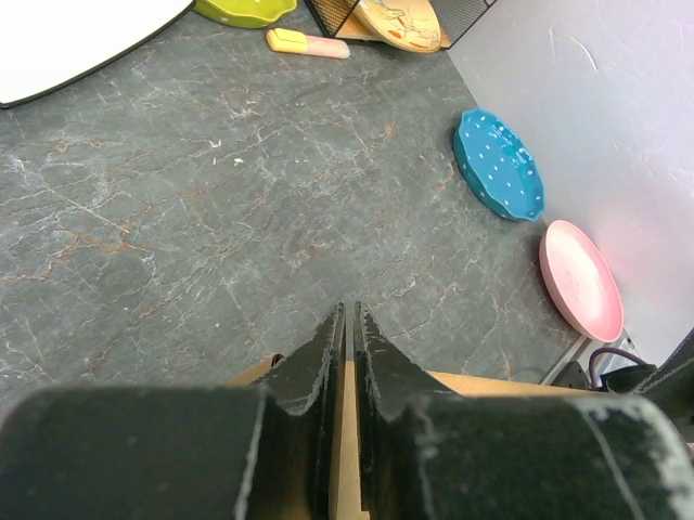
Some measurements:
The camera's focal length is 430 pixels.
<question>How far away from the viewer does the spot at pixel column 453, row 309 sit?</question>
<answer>I'd say 481 mm.</answer>
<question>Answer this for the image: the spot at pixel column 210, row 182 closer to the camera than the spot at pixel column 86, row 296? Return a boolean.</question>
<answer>False</answer>
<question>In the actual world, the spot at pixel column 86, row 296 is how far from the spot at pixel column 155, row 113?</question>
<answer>About 168 mm.</answer>
